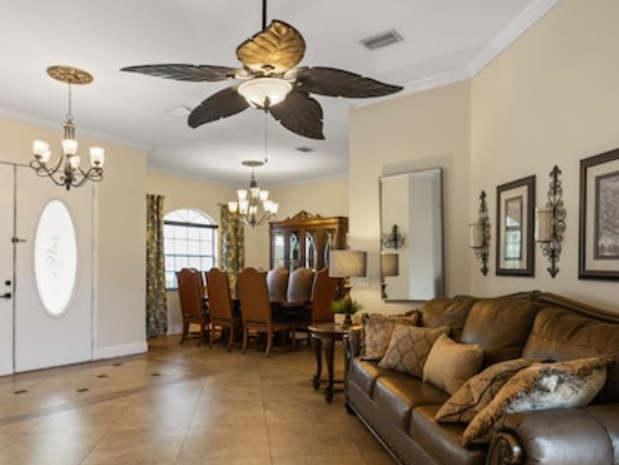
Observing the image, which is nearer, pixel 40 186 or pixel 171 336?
pixel 40 186

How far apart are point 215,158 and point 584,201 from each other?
5.55 meters

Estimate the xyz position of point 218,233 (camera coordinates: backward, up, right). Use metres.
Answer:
(-9.17, -0.04, -1.88)

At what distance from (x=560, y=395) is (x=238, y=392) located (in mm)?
3205

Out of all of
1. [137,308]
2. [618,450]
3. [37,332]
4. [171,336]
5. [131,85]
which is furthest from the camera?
[171,336]

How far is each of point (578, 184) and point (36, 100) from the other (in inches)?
198

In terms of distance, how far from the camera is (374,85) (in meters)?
2.59

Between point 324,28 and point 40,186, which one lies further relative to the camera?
point 40,186

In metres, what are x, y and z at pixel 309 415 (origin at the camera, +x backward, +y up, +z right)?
(-3.65, -1.54, 0.00)

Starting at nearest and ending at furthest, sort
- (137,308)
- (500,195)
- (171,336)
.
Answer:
(500,195)
(137,308)
(171,336)

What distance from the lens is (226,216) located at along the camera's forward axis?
9.17 metres

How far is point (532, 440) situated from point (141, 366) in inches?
194

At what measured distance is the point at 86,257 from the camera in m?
5.64

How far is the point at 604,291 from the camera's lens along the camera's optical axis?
2.59m

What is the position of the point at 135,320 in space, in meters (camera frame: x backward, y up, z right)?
(-6.18, -1.25, -2.47)

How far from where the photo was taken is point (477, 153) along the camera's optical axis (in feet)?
13.3

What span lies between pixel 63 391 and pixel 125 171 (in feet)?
10.0

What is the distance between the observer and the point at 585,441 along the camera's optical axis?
1540 mm

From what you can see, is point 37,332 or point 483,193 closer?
point 483,193

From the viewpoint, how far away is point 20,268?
16.5ft

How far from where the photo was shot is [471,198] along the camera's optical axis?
4.11 metres

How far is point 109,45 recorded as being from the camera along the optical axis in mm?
3588

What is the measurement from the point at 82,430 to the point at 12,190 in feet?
10.3
